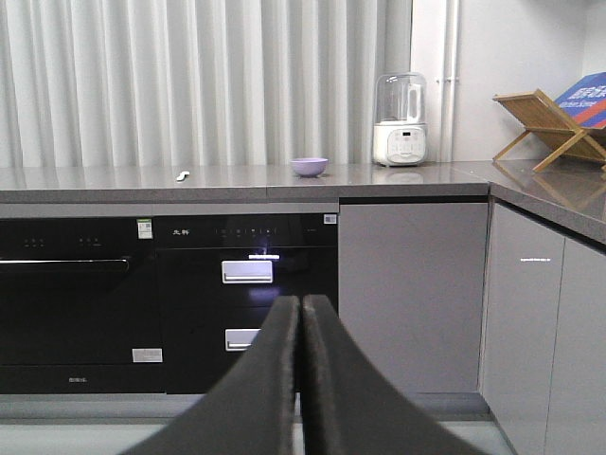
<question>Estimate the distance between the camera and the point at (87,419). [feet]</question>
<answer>5.4 feet.</answer>
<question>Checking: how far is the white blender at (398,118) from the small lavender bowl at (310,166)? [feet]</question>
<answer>1.7 feet.</answer>
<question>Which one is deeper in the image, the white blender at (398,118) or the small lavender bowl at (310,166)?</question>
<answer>The white blender.</answer>
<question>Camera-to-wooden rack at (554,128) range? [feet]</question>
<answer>5.6 feet.</answer>
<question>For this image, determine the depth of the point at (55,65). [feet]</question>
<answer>6.7 feet.</answer>
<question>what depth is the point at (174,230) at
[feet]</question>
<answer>4.9 feet.</answer>
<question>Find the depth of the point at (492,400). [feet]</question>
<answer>4.8 feet.</answer>
